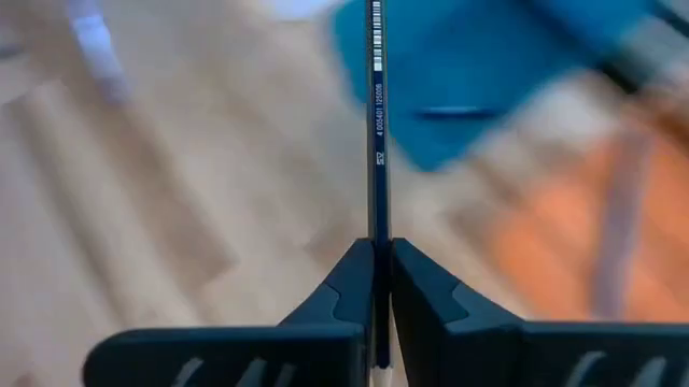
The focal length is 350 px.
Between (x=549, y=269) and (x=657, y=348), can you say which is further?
(x=549, y=269)

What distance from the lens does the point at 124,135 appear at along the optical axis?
10.59 inches

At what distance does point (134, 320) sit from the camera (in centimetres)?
23.0

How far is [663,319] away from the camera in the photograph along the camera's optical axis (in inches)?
9.03

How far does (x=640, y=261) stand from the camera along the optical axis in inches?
9.42

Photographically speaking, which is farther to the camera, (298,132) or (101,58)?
(101,58)

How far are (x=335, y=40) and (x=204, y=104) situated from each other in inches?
4.61

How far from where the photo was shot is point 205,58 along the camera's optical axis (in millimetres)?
289

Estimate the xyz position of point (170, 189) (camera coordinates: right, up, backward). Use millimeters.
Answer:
(-133, 4, -256)

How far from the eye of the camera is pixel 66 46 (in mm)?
294

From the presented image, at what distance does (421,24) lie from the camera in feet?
0.944

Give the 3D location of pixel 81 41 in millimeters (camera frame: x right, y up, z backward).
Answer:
(-230, 131, -295)

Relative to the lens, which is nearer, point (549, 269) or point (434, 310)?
point (434, 310)

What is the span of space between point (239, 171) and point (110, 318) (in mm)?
130

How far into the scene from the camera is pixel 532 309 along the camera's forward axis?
0.231 metres

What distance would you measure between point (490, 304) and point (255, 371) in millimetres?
47

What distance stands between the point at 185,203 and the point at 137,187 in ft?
0.132

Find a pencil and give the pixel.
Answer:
[376, 118]
